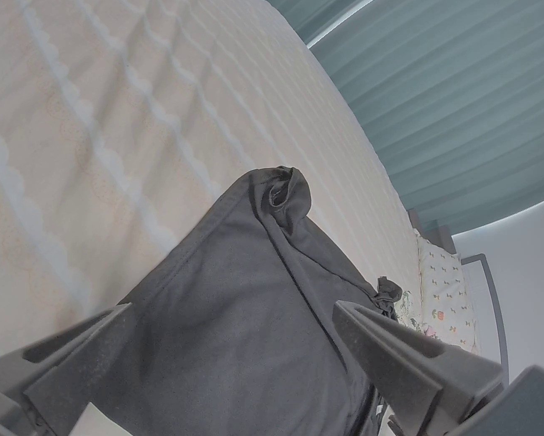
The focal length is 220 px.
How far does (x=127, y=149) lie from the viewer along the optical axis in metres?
0.150

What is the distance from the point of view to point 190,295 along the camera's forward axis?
0.525 ft

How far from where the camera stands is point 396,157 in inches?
56.54

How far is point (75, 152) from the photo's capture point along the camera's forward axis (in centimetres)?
11.5

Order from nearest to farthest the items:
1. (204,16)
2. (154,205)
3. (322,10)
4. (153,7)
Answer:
(154,205) → (153,7) → (204,16) → (322,10)

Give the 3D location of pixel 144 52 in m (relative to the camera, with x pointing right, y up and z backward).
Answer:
(-0.143, 0.196, -0.184)

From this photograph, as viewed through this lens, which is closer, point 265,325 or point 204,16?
point 265,325

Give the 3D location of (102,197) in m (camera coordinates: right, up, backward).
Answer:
(-0.122, 0.014, -0.127)

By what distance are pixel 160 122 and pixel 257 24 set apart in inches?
24.18

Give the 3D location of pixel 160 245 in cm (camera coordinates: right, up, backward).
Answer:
(-8.6, -2.2, -15.5)

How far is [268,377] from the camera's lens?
0.644ft

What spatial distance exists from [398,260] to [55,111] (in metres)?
0.964

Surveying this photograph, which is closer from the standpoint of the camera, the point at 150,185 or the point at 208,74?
the point at 150,185

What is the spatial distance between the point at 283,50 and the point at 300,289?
2.290ft

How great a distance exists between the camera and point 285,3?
1.010 metres

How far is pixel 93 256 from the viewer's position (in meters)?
0.114

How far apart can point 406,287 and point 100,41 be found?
1069 mm

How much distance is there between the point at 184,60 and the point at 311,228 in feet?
0.980

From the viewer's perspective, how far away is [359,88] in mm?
1247

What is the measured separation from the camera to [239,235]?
0.714 ft

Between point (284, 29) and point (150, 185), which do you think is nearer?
point (150, 185)

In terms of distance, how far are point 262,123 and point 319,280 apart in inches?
9.91

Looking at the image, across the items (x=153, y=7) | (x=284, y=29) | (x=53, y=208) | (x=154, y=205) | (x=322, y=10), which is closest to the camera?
(x=53, y=208)
